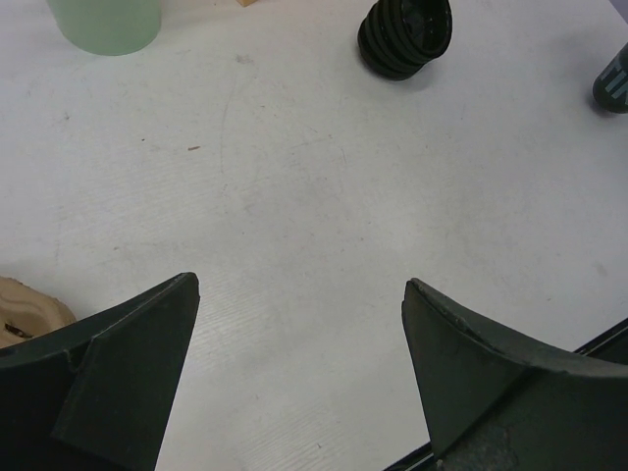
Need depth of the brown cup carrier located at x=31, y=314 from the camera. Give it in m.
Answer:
0.262
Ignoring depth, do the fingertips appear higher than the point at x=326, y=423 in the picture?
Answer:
yes
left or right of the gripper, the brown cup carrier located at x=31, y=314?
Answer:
left
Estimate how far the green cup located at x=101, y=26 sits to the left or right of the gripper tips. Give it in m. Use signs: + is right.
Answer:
-0.206
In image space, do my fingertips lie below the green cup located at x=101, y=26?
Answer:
yes
